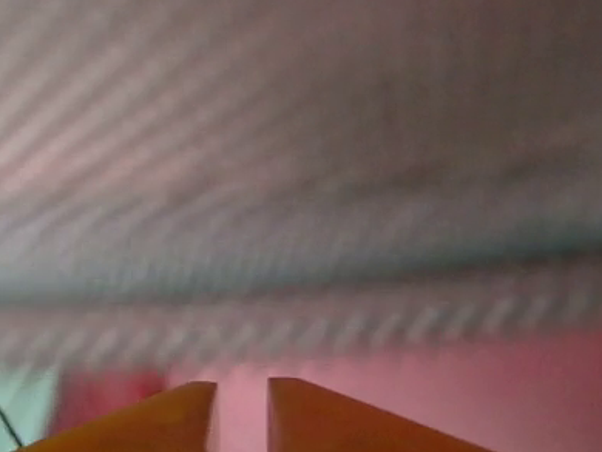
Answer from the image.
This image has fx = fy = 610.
Question: If I'm looking through this camera, how far away is the point at (537, 391) (mm)? Digits only.
Answer: 203

Question: If I'm looking through this camera, how far away is the point at (573, 386) (mm)? Digits only.
Answer: 198

Question: If I'm looking through this camera, how far away is the point at (561, 366) (mm)? Digits only.
Answer: 202

Question: If I'm looking through this camera, how far away is the point at (494, 412) (mm)? Digits only.
Answer: 208

Question: If I'm looking through this camera, how far away is the point at (534, 423) (mm)? Digits only.
Answer: 199

Question: If I'm looking through this camera, how far away is the point at (307, 421) (mm)? Digits only.
Answer: 77

Question: The point at (155, 411) to the point at (534, 423), how far (mm)? Digits only.
Answer: 154

Question: In this picture, how far from the camera is the point at (155, 411) (mm)? Digits only.
Answer: 79

